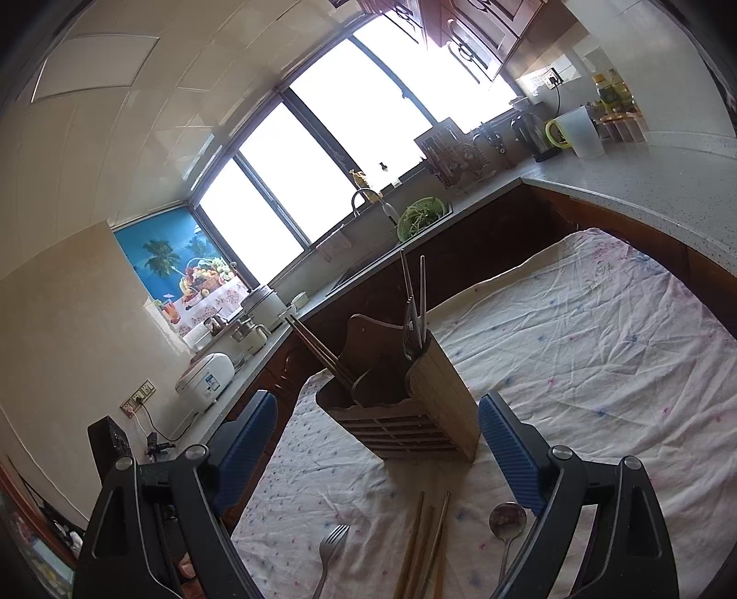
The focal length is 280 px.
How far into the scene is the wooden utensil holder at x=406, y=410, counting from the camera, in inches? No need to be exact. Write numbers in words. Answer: Ten inches.
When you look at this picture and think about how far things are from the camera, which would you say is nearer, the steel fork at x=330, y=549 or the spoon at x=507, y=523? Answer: The spoon.
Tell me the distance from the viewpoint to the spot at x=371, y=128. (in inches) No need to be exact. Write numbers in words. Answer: Sixty-five inches.
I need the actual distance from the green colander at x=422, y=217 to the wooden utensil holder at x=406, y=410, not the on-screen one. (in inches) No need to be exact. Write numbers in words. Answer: Fifty-three inches.
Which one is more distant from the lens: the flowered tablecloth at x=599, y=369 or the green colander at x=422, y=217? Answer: The green colander.
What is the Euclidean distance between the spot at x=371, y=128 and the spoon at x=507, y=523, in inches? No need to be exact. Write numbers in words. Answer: Eighty-two inches.
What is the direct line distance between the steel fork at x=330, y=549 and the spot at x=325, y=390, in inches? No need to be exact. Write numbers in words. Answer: Eight inches.
